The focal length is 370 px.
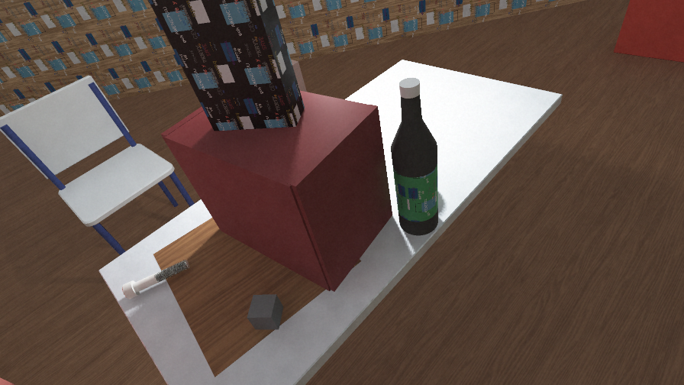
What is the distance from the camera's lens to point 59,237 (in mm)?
2265

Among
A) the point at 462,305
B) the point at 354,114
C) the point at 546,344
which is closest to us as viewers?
the point at 354,114

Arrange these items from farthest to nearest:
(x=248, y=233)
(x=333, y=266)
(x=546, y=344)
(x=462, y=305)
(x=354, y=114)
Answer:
(x=462, y=305) → (x=546, y=344) → (x=248, y=233) → (x=333, y=266) → (x=354, y=114)

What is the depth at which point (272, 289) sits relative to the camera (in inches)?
27.10

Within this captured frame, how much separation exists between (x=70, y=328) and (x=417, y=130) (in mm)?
1976

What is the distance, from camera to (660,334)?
50.30 inches

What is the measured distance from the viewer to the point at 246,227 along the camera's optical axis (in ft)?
2.31

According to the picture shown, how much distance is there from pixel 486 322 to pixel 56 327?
6.409 ft

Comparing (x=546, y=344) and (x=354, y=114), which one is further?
(x=546, y=344)

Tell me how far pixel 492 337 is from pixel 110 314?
171.1 centimetres

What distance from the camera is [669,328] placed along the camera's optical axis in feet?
4.22

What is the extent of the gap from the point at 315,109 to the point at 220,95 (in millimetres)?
152

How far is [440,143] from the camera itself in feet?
2.96

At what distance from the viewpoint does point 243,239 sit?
76.4 cm

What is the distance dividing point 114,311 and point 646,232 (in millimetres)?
2419

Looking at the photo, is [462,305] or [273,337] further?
[462,305]

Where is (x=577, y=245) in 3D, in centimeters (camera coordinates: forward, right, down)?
(158.2, 100.1, 22.5)

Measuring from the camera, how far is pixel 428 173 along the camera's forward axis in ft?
2.02

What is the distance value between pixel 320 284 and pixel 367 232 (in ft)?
0.42

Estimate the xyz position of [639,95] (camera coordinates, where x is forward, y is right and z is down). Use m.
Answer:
(2.226, 1.778, -0.582)

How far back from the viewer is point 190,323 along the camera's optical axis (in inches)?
26.28

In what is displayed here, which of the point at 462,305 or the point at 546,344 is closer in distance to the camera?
the point at 546,344

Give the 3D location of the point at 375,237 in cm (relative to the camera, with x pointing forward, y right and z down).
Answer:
(72.9, 6.5, 8.7)
